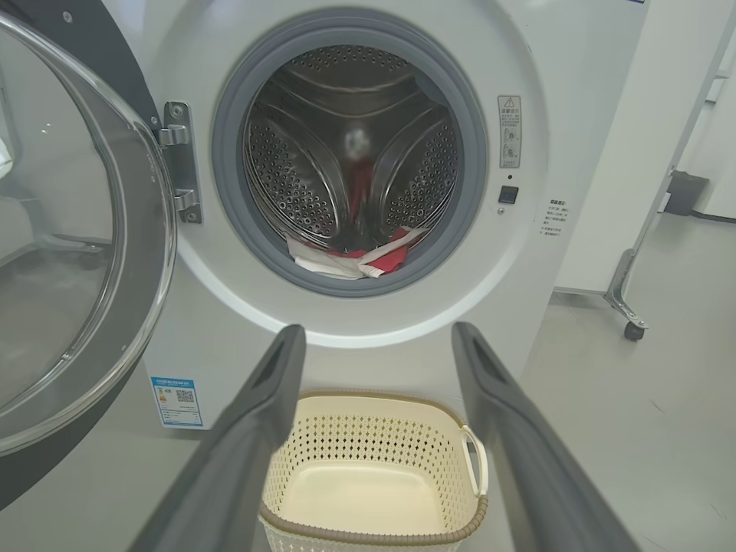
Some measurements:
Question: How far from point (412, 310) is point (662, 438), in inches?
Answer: 26.3

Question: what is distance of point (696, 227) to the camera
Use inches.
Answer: 107.8

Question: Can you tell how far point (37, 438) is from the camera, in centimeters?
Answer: 21.4

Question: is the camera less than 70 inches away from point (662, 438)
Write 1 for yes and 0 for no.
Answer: 1

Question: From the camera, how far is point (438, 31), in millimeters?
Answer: 395

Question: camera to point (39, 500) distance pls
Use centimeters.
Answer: 50.9

